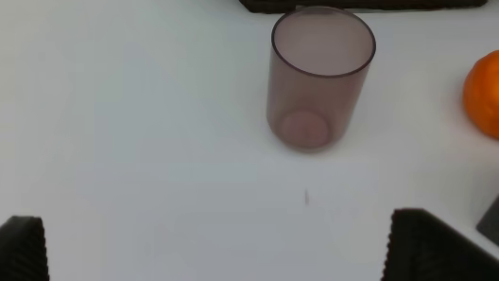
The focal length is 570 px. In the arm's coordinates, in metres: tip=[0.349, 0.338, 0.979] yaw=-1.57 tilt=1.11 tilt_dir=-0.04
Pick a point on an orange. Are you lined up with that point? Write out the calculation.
Orange: at (481, 87)
Going straight down, the gripper lands: below the image
Gap right in the image ≈ 0.222 m
Gap up in the image ≈ 0.222 m
Image right, in the arm's axes = (cos(yaw), sin(yaw)) = (cos(-1.57), sin(-1.57)) = (0.001, -1.000)
Image up, in the arm's axes = (-sin(yaw), cos(yaw)) = (1.000, 0.001)
Move = gap right × image right + gap up × image up = 0.222 × (0.001, -1.000) + 0.222 × (1.000, 0.001) = (0.222, -0.222) m
Target = tip + move = (0.349, 0.338) + (0.222, -0.222) = (0.571, 0.116) m
Length of the move = √(0.222² + (-0.222)²) = 0.314 m
Lined up (within 0.02 m)? 0.314 ≥ 0.02, so no
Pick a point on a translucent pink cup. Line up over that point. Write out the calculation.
Translucent pink cup: at (323, 44)
Going straight down, the gripper lands: below the image
Gap right in the image ≈ 0.096 m
Gap up in the image ≈ 0.229 m
Image right, in the arm's axes = (cos(yaw), sin(yaw)) = (cos(-1.57), sin(-1.57)) = (0.001, -1.000)
Image up, in the arm's axes = (-sin(yaw), cos(yaw)) = (1.000, 0.001)
Move = gap right × image right + gap up × image up = 0.096 × (0.001, -1.000) + 0.229 × (1.000, 0.001) = (0.229, -0.096) m
Target = tip + move = (0.349, 0.338) + (0.229, -0.096) = (0.578, 0.242) m
Length of the move = √(0.229² + (-0.096)²) = 0.248 m
Lined up before moving (within 0.02 m)? 0.248 ≥ 0.02, so no
